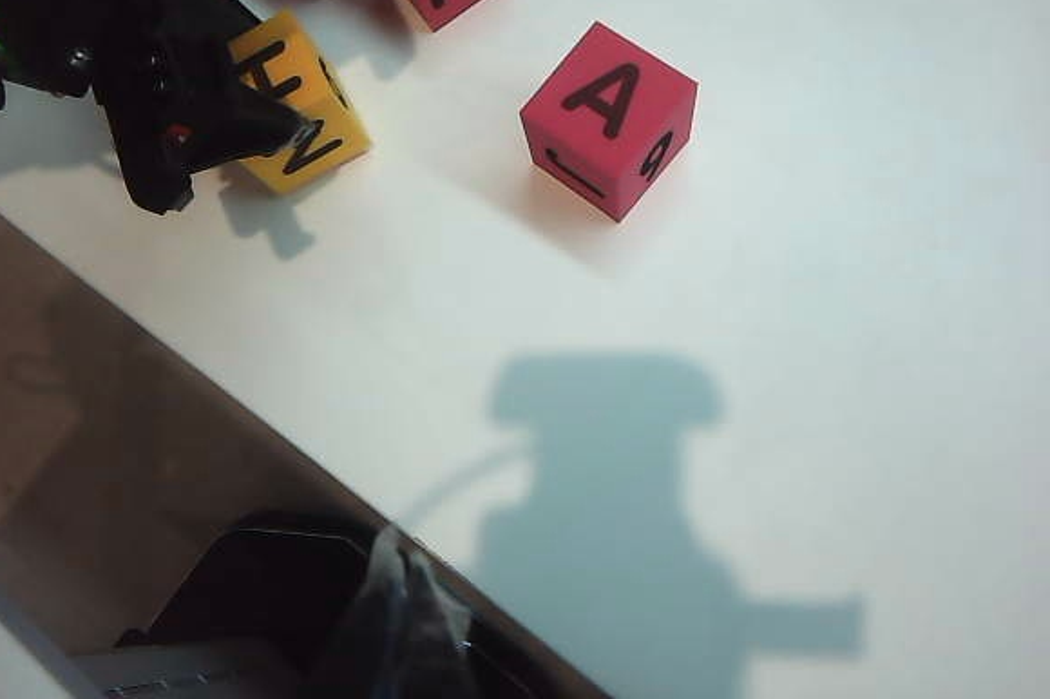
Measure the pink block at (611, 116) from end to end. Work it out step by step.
Actual size: about 6.6 cm
Edge pixels: (559, 180), (658, 60)
Size in the image = sqrt((658 - 559)^2 + (180 - 60)^2) = 156 px
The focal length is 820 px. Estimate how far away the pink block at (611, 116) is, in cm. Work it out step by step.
Distance = focal length * actual size / size in the image = 820 * 6.6 / 156 = 34.7 cm
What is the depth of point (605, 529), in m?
0.327
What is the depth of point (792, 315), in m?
0.339
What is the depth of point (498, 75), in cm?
39.4
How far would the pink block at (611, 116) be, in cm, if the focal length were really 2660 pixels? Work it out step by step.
Distance = focal length * actual size / size in the image = 2660 * 6.6 / 156 = 112.5 cm
